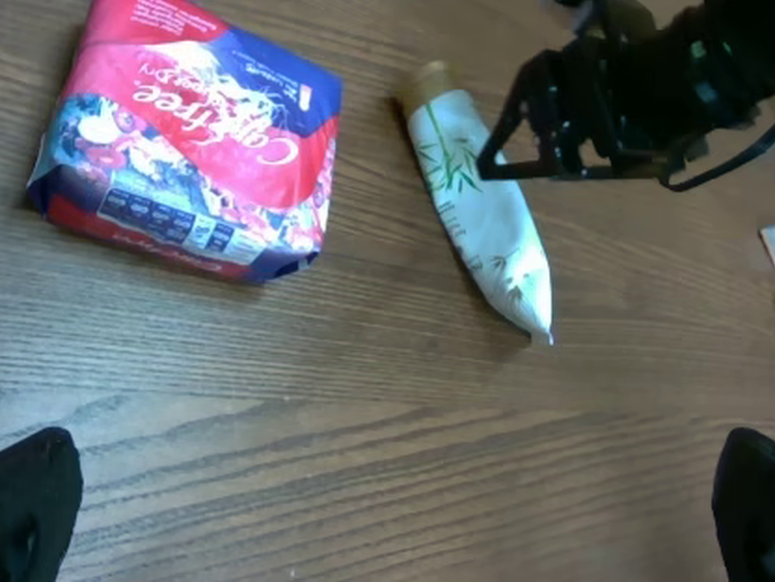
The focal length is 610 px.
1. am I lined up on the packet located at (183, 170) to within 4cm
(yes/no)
no
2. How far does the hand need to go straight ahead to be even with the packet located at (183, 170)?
The gripper's remaining advance to be level with the packet located at (183, 170) is 19.1cm.
